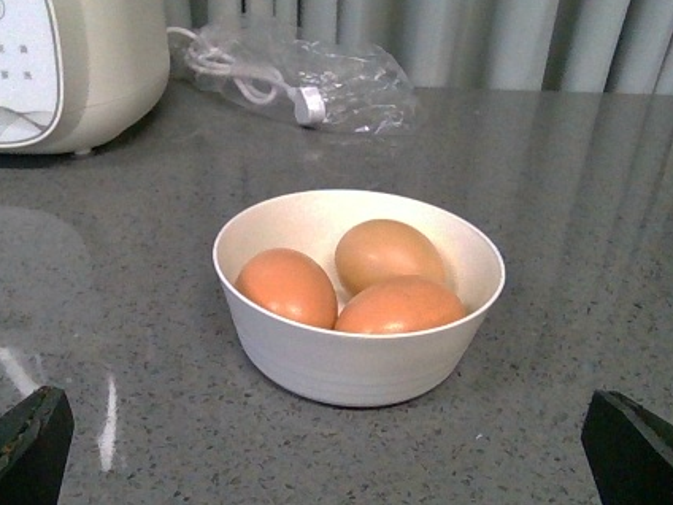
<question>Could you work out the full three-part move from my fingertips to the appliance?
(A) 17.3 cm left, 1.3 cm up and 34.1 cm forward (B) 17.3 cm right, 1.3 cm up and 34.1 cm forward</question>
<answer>A</answer>
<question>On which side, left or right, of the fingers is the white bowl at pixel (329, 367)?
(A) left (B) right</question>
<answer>B</answer>
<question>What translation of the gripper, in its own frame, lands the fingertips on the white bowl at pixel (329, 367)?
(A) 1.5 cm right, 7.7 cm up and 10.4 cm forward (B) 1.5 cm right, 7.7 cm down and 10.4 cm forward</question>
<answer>B</answer>
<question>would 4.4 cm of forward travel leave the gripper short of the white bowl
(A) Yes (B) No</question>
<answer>A</answer>
